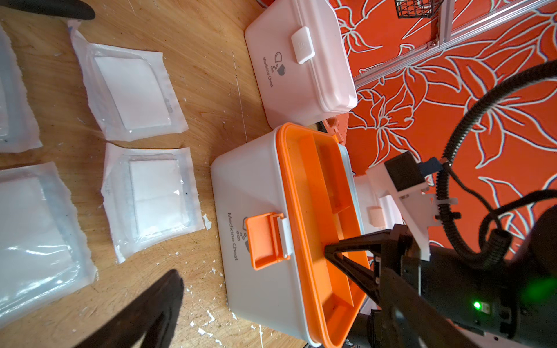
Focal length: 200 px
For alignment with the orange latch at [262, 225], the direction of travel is left.
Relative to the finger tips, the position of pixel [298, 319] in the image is lower.
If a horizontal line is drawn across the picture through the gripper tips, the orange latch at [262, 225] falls above it.
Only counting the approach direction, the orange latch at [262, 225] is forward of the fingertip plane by 82 mm.
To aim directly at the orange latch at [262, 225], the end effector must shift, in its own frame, down.
